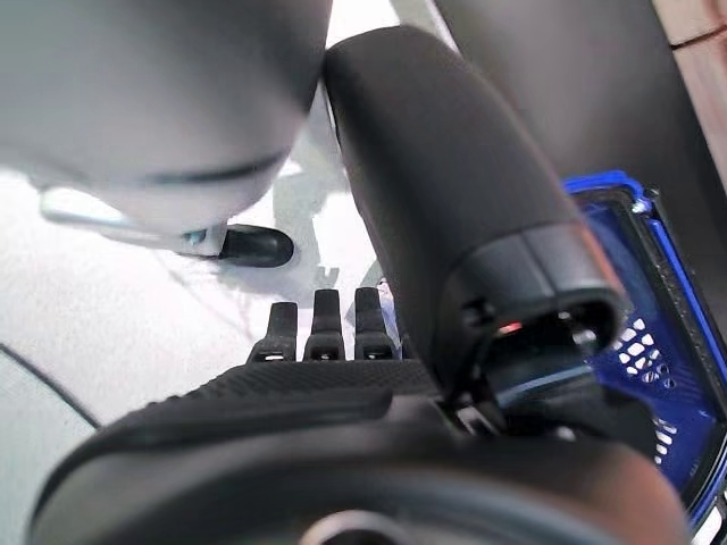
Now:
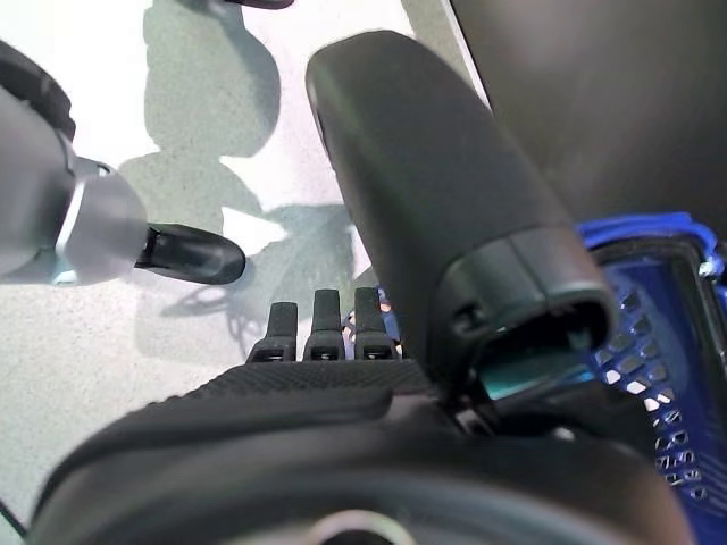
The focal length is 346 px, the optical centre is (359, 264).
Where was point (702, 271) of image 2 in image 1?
[635, 210]
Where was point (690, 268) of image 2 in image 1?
[624, 209]
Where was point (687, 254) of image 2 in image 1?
[620, 199]
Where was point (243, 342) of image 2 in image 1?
hidden
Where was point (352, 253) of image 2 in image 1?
hidden
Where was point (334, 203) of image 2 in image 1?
hidden
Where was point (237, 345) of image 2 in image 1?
hidden
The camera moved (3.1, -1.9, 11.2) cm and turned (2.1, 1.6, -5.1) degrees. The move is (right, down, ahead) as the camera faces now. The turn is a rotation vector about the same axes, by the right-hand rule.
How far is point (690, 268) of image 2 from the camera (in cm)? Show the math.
In image 1: (624, 209)
Lens distortion: small
Without the rotation = (624, 209) rotated by (-2.1, -1.6, 5.1) degrees = (611, 246)
Disparity in x = 611 - 690 = -79 px
Pixels from centre = 611 - 359 = 252 px
Depth = (focal length · move right - pixels from centre · move ahead) / disparity = (346 · 3.1 - 252 · 11.2) / (-79) = (1072.6 - 2822.4) / (-79) = -1749.8 / (-79) = 22.1 cm
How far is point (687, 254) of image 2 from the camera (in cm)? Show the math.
In image 1: (620, 199)
Lens distortion: small
Without the rotation = (620, 199) rotated by (-2.1, -1.6, 5.1) degrees = (608, 236)
Disparity in x = 608 - 687 = -79 px
Pixels from centre = 608 - 359 = 249 px
Depth = (focal length · move right - pixels from centre · move ahead) / disparity = (346 · 3.1 - 249 · 11.2) / (-79) = (1072.6 - 2788.8) / (-79) = -1716.2 / (-79) = 21.7 cm
